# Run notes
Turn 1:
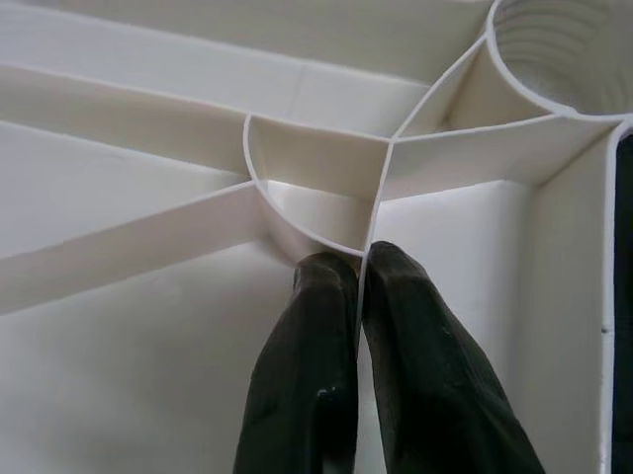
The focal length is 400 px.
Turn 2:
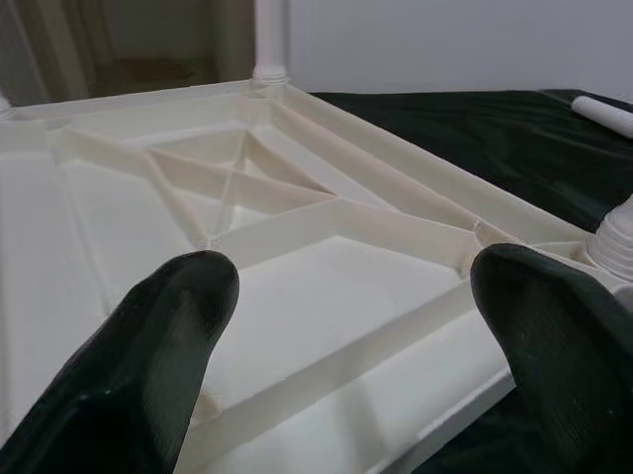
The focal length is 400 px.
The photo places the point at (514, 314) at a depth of 8 cm.
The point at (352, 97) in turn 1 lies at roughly 14 cm from the camera.
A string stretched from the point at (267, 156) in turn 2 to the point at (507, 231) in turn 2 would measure 22 cm.
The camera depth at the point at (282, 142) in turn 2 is 42 cm.
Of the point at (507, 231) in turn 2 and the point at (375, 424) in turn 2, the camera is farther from the point at (507, 231) in turn 2.
